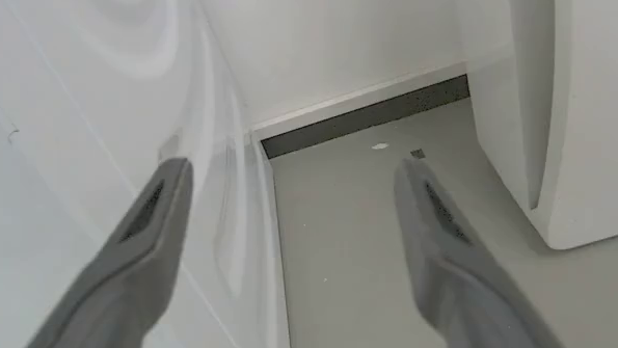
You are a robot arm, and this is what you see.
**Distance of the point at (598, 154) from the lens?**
18.7 in.

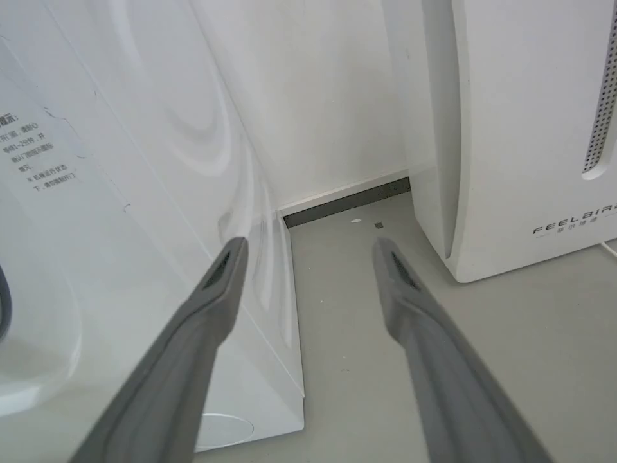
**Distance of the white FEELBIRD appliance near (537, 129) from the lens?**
15.0 in.

